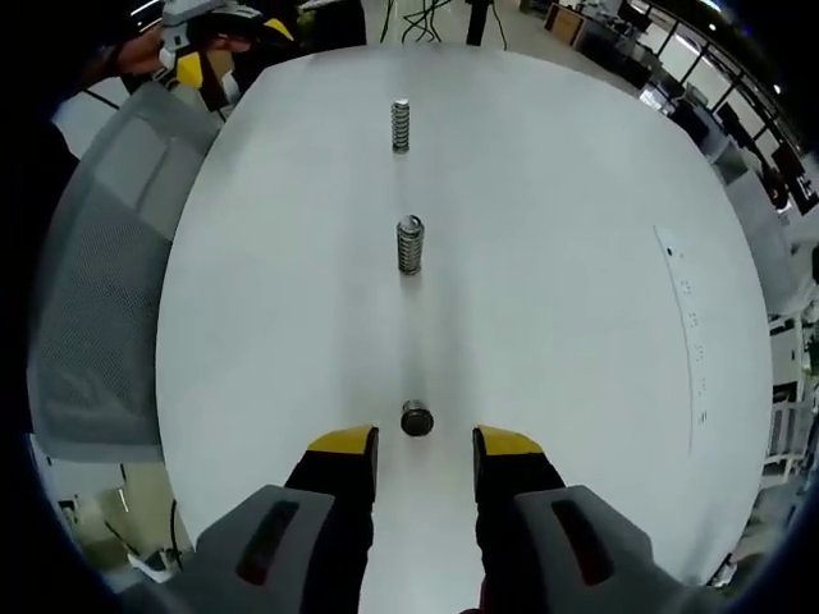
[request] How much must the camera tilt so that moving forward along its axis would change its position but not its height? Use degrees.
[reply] 74
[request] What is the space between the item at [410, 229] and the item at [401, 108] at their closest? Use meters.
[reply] 0.118
